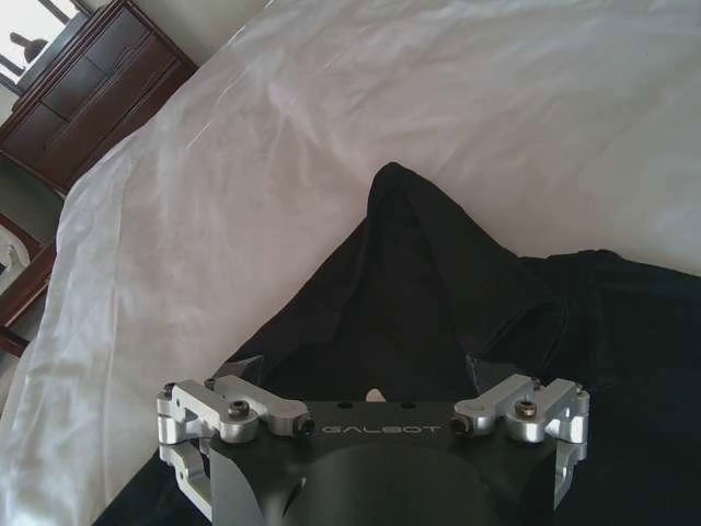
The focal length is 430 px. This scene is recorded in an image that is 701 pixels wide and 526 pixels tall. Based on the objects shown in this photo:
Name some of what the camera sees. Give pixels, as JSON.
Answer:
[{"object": "T-shirt", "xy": [438, 285]}]

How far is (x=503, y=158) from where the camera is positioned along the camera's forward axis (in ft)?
1.204

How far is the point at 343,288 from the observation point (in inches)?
14.74

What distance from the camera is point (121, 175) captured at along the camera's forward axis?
1071 mm

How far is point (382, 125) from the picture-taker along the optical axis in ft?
1.604

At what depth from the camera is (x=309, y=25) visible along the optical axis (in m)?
0.800

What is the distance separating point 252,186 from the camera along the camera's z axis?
596 mm

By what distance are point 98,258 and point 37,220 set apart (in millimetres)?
2270

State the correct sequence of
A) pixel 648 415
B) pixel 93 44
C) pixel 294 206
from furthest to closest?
1. pixel 93 44
2. pixel 294 206
3. pixel 648 415

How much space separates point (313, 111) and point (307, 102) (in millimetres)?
34

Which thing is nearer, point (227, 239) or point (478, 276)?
point (478, 276)

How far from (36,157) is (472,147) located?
9.474 feet

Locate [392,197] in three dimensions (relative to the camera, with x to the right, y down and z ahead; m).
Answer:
(0.043, -0.063, 0.393)

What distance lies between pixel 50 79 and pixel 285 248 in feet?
8.608

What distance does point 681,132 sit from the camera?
0.910ft

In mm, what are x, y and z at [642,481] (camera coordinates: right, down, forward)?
(136, 99, 196)

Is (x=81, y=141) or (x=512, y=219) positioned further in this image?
(x=81, y=141)

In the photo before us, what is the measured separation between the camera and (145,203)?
0.837 m
